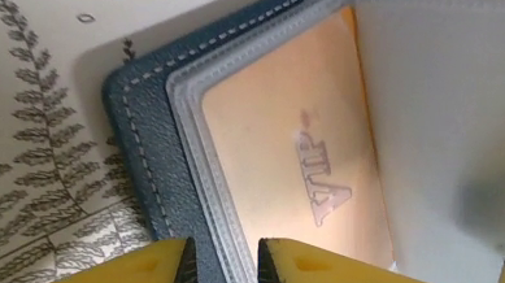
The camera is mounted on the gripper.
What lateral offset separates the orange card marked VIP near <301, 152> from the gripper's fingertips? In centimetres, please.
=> 1.8 centimetres to the right
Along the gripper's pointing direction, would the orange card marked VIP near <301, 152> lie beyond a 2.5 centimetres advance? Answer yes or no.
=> yes
